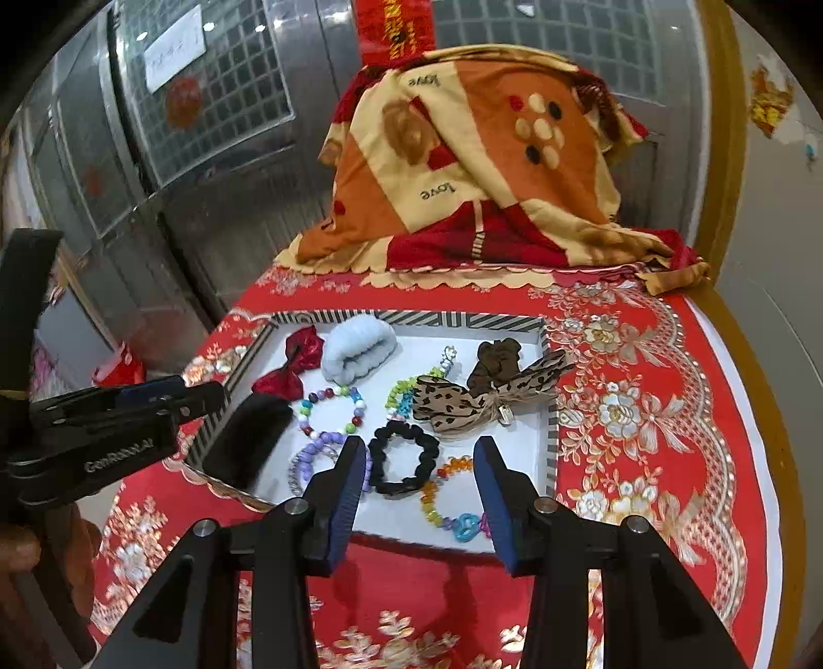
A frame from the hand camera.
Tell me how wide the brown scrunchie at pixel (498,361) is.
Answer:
2.1 inches
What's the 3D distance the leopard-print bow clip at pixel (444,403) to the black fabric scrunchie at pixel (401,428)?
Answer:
1.8 inches
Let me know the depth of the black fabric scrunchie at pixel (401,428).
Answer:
10.6 inches
